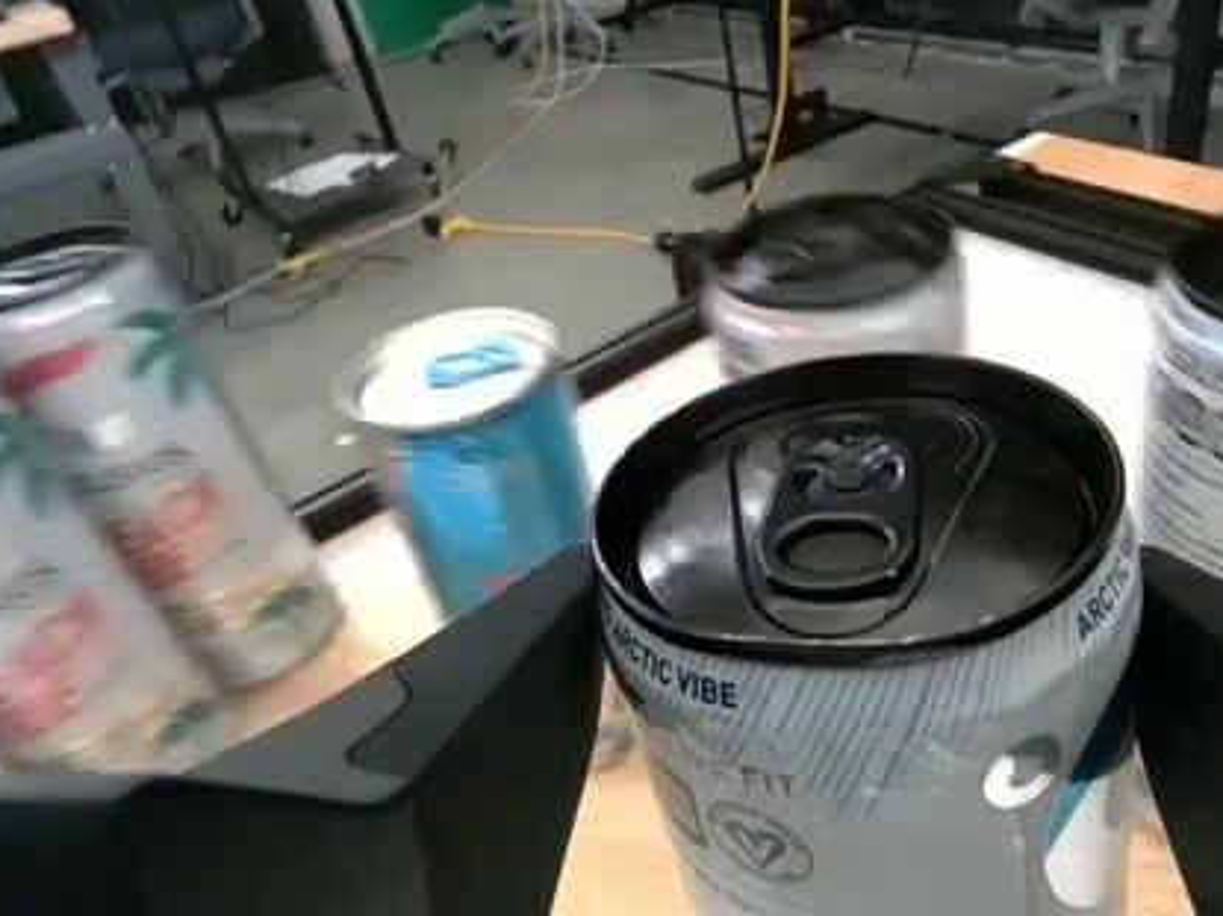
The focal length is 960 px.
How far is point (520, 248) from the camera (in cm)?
297.2
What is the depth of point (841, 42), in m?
4.26
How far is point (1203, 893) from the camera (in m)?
0.08
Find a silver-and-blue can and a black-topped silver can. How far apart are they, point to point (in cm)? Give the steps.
Silver-and-blue can: pixel (458, 399), depth ≈ 22.4 cm
Black-topped silver can: pixel (864, 540), depth ≈ 8.9 cm
Offset across the image ≈ 8.1 cm
Depth offset = 22.4 − 8.9 = 13.5 cm
Total distance = √(offset across the image² + depth offset²) = √(8.1² + 13.5²) = 15.7 cm
